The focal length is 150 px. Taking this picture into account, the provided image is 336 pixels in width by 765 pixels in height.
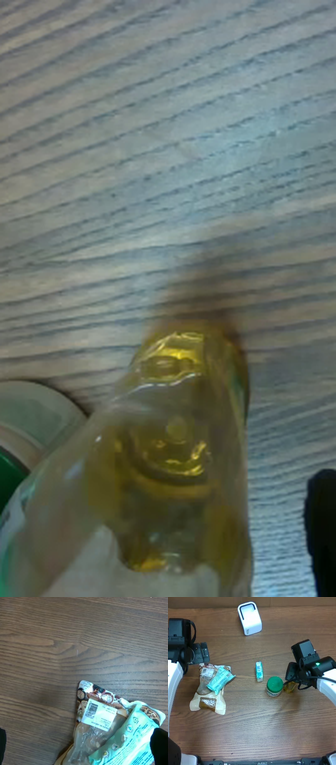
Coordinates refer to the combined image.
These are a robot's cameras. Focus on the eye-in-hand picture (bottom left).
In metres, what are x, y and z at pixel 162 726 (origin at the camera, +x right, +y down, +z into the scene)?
(0.139, 0.081, 0.274)

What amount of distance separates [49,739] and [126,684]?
172 millimetres

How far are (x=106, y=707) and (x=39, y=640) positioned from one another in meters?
0.173

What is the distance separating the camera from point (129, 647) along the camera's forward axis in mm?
284

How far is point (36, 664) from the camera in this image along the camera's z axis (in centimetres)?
28.1

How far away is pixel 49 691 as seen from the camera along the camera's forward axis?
27.8 centimetres

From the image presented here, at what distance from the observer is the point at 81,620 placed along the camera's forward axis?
288mm

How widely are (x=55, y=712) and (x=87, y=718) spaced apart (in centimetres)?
6.6

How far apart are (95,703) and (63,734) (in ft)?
0.279

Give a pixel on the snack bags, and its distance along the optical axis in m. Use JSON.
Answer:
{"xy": [113, 732], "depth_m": 0.243}

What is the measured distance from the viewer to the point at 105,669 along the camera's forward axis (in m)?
0.281

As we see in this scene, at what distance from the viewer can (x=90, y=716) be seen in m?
0.242

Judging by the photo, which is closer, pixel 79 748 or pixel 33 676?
pixel 79 748

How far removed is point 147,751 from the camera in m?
0.231

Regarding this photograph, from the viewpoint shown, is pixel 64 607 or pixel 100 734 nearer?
pixel 100 734

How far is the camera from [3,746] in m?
0.097

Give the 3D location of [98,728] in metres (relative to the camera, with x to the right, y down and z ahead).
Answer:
(0.023, 0.076, 0.243)
